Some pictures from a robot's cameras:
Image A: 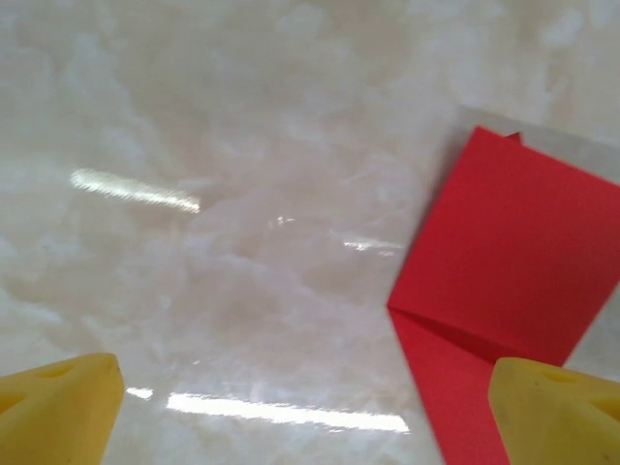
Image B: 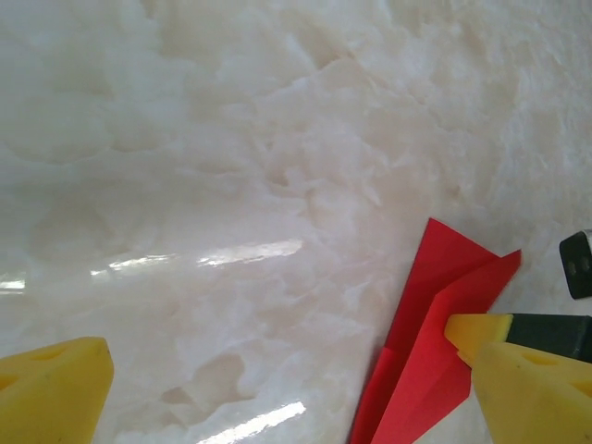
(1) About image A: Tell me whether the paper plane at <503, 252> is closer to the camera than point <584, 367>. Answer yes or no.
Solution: yes
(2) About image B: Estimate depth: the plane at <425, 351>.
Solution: Its depth is about 23.4 cm.
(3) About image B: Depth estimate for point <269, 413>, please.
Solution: It's roughly 18.8 cm from the lens.
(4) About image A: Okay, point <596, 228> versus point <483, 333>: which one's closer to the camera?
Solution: Point <596, 228> is in front.
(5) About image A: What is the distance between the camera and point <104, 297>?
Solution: 17.0 cm, roughly.
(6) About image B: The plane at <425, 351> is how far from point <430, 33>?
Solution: Roughly 22.9 cm in a straight line.
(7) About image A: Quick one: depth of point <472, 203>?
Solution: Point <472, 203> sits about 18.2 cm away.
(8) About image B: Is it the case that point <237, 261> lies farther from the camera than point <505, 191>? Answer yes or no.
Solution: no
